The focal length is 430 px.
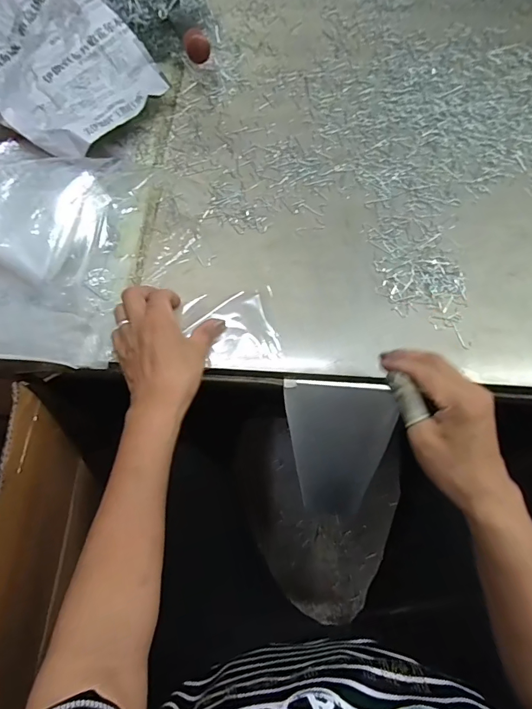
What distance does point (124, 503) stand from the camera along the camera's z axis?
343mm

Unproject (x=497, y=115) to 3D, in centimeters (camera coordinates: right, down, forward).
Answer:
(30.2, -31.2, 56.2)

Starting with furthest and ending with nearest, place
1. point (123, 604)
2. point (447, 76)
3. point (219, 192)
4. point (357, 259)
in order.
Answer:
point (447, 76) → point (219, 192) → point (357, 259) → point (123, 604)

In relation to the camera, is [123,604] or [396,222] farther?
[396,222]

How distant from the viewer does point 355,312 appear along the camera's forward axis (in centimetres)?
45.6

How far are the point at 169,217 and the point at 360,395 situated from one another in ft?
1.003

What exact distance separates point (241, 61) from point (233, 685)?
0.733 metres

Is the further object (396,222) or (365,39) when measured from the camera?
(365,39)

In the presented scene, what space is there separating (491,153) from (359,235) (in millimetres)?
212

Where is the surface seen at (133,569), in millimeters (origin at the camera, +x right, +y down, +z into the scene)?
(-102, 164, 329)

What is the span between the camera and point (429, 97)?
0.578 metres

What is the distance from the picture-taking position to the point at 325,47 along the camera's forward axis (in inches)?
24.89

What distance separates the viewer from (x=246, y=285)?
0.473 meters

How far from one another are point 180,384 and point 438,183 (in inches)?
15.47

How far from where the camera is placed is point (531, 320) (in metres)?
0.451

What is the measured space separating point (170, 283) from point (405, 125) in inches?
14.64

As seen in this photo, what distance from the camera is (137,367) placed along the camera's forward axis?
0.390 meters

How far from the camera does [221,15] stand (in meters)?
0.673

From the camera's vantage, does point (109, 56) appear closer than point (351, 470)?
No

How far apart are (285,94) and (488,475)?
0.545m

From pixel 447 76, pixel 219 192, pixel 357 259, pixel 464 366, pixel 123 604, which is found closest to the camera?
pixel 123 604

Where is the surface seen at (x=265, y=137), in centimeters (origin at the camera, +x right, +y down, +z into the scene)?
(-0.1, -28.4, 56.3)

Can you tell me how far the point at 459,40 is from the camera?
24.75 inches
